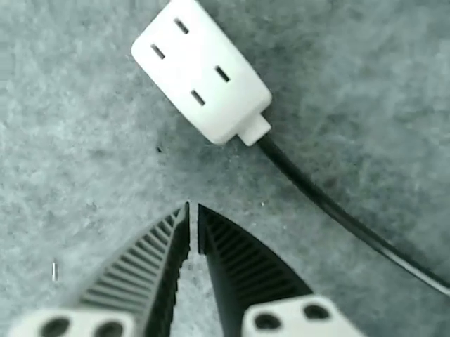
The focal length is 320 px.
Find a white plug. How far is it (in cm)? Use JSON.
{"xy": [183, 50], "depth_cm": 11.9}
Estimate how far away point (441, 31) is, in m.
0.116
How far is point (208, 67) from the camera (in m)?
0.119
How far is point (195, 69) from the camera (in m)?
0.119
